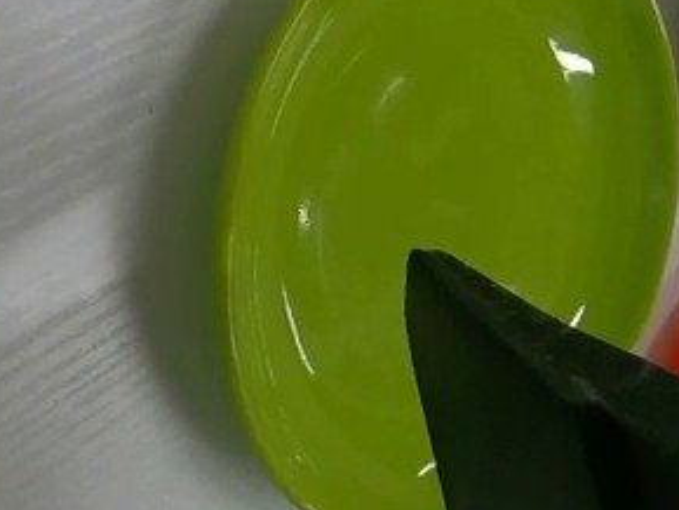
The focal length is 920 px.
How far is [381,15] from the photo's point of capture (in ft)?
0.627

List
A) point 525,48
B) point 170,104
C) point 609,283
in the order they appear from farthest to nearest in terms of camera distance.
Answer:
point 609,283, point 525,48, point 170,104

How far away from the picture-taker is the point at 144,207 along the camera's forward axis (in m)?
0.168

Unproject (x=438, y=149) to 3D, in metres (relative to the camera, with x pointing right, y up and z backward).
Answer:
(0.022, 0.024, -0.214)

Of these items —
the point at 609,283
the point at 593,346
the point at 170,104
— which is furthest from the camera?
the point at 609,283

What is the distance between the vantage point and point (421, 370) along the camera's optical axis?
144 millimetres

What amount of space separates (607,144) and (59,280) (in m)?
0.156

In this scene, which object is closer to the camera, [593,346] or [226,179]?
[593,346]

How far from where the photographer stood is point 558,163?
244 mm

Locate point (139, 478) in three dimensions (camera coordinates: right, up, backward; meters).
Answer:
(-0.039, -0.044, -0.181)

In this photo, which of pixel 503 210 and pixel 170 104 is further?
pixel 503 210

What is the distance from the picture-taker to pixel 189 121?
0.171 metres

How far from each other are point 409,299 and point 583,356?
52mm

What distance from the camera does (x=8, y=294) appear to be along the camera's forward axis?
0.504 feet

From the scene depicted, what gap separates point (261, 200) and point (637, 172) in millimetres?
125

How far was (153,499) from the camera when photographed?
184mm

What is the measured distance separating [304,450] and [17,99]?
0.095 m

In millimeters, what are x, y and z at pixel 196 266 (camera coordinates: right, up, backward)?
(-28, -2, -180)

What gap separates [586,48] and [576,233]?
5.0 cm

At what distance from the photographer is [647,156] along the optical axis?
258mm

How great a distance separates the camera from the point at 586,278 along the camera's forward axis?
0.262 m

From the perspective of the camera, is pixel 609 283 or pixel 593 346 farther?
pixel 609 283

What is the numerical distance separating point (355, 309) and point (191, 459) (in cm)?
4.8
